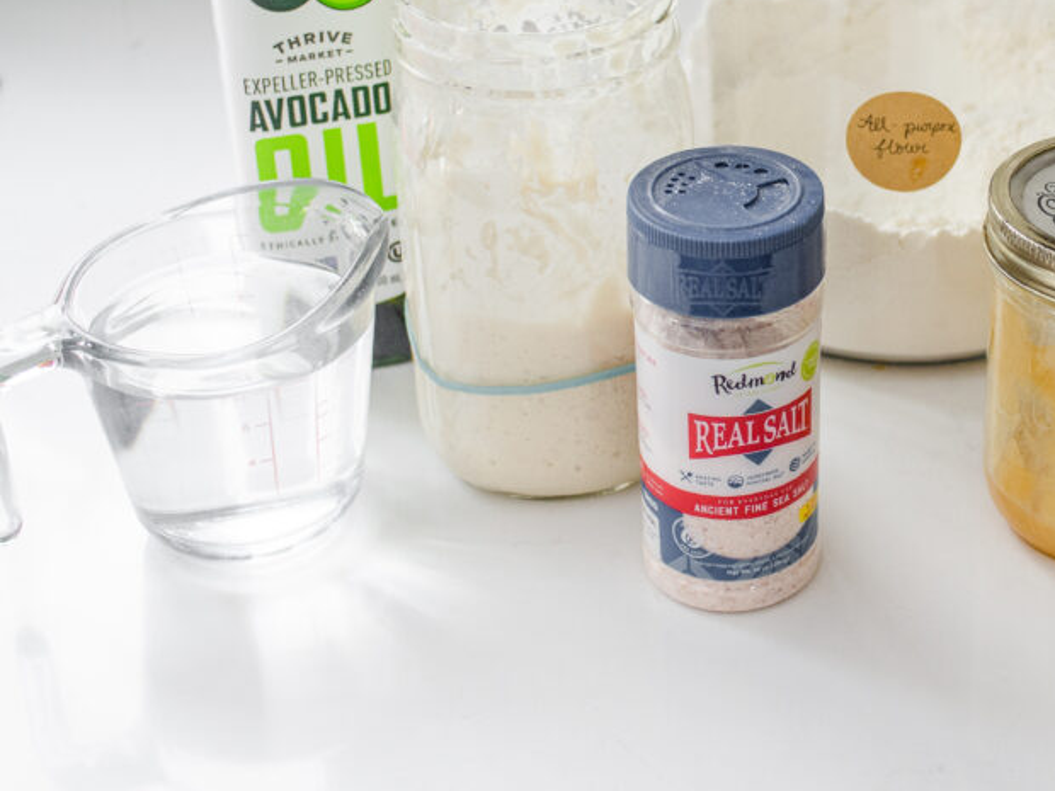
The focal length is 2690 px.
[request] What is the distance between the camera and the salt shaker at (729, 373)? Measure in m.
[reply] 0.812 metres
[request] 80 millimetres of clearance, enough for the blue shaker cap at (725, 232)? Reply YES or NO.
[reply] YES
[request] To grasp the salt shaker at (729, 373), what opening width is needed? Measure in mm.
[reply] 54 millimetres
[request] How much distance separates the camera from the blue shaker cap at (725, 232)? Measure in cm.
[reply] 79.4 centimetres
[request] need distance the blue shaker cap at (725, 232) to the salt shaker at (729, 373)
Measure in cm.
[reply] 4.6 centimetres
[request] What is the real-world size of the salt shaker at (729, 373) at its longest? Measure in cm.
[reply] 14.1 centimetres
